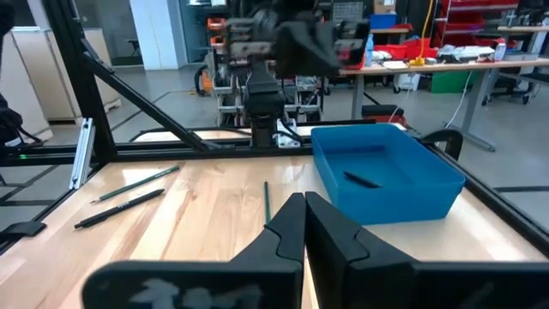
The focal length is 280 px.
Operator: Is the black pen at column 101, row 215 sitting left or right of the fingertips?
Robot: left
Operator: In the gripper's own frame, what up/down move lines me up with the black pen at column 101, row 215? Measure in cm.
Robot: 18.7 down
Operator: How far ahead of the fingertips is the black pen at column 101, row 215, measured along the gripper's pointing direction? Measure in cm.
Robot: 27.9
